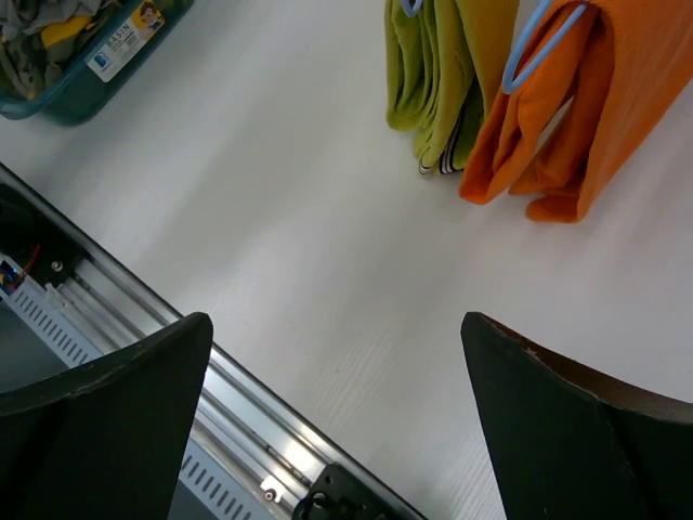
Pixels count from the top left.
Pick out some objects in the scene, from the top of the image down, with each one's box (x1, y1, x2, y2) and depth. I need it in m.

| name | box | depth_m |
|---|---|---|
| orange folded garment | [459, 0, 693, 222] | 0.314 |
| blue plastic hanger | [502, 0, 588, 95] | 0.225 |
| teal plastic bin | [0, 0, 194, 126] | 0.570 |
| olive green folded garment | [385, 0, 518, 173] | 0.282 |

